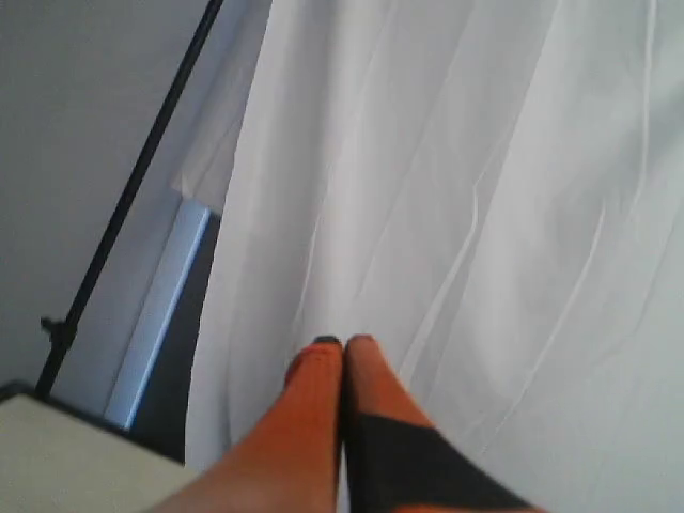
- true distance the surface at (x=97, y=79) to the surface at (x=79, y=296): 0.490 m
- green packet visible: N
- the white curtain located at (x=481, y=191) distance from lens: 0.739 m
- the surface at (x=368, y=345) to the surface at (x=419, y=145) straight line: 0.678 m
